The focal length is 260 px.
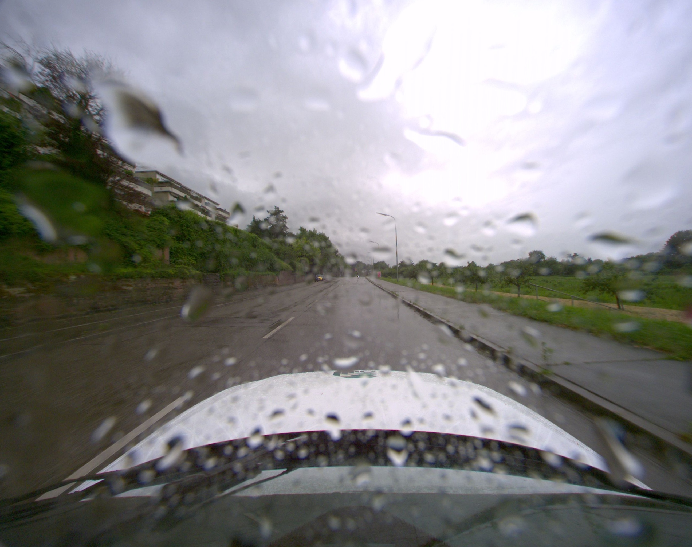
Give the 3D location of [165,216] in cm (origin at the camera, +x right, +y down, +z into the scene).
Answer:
(-1222, -364, 1710)

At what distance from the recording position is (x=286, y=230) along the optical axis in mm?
71902

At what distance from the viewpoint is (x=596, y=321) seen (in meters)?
5.52

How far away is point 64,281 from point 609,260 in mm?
29760

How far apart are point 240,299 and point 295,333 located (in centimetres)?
978

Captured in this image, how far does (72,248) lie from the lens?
9.80 metres

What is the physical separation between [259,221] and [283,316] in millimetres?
64283

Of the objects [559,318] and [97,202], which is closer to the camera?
[559,318]

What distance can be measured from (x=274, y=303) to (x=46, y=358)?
9184mm

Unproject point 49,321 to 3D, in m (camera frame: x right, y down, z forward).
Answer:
(-9.26, 1.50, 7.96)

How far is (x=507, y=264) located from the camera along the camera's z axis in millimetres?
30342

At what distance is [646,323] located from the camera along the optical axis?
4843 mm

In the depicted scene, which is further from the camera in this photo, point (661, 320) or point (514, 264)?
point (514, 264)

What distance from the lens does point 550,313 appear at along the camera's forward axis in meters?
6.91

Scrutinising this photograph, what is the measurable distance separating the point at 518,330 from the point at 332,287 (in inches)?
871

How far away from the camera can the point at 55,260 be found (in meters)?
9.10

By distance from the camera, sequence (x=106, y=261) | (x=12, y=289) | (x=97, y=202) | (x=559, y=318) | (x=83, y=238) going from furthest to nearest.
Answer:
(x=97, y=202) > (x=106, y=261) > (x=83, y=238) > (x=12, y=289) > (x=559, y=318)

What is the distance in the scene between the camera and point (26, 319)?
24.5 ft

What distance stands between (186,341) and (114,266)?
25.7ft

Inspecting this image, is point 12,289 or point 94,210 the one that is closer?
point 12,289

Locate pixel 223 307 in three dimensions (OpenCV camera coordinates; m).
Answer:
(-5.85, 1.62, 11.88)

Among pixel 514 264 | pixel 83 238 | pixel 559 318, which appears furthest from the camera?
pixel 514 264

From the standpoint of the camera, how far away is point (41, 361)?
4.67 meters
